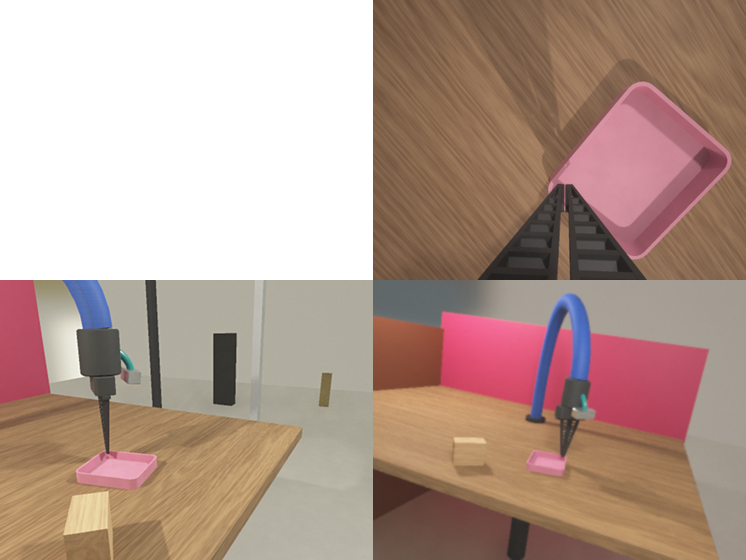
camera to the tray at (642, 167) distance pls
Depth: 15.1 cm.
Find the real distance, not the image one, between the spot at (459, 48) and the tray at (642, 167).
About 18.4 cm, straight-line.
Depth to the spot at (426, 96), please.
I'd say 14.9 cm.
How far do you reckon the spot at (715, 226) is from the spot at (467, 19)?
Approximately 28.2 cm.
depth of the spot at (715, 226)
Maybe 16.0 cm.
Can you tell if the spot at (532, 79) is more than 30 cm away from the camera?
No
